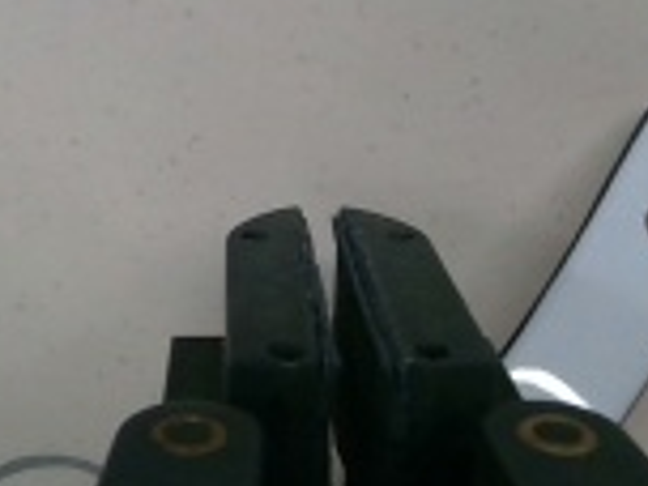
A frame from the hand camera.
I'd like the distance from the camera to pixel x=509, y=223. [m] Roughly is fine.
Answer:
0.12 m.
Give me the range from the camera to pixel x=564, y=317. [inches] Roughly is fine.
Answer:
5 in.
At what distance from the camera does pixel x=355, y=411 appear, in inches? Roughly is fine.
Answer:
3 in.
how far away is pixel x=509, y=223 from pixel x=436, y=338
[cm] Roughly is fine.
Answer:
5 cm.
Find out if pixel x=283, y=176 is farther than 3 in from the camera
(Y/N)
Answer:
Y.
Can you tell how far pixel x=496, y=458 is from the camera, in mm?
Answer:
67 mm.
